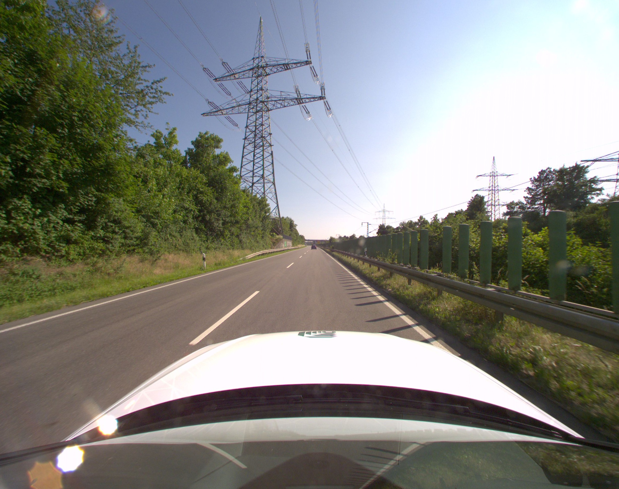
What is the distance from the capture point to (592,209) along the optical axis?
103 ft

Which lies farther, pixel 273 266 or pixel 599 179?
pixel 599 179

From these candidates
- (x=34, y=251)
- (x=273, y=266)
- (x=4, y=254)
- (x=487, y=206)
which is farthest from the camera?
(x=487, y=206)

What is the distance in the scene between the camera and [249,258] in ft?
75.3

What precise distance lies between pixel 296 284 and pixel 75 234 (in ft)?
30.4

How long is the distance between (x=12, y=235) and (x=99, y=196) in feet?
14.1

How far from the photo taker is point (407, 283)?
26.9 ft

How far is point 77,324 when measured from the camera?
454 centimetres

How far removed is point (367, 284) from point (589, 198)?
50863 mm

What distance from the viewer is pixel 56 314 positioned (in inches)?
206

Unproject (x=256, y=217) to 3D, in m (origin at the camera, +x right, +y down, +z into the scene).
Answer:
(-9.66, -4.25, 38.88)

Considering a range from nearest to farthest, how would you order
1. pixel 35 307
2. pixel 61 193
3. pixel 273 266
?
pixel 35 307, pixel 61 193, pixel 273 266

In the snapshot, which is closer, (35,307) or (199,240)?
(35,307)

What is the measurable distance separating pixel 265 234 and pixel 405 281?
3866 centimetres

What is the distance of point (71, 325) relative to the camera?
4.53m

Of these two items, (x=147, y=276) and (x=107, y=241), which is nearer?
(x=147, y=276)

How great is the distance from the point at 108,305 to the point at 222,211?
18.2 m

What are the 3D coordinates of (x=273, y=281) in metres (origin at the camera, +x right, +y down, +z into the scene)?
(-1.74, 1.60, 9.87)

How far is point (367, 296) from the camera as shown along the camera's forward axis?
680cm

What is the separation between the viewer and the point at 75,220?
1058cm

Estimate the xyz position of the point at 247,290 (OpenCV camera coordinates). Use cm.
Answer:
(-226, 159, 788)

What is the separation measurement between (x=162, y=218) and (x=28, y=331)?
12.1 m

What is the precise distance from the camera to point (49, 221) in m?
8.88
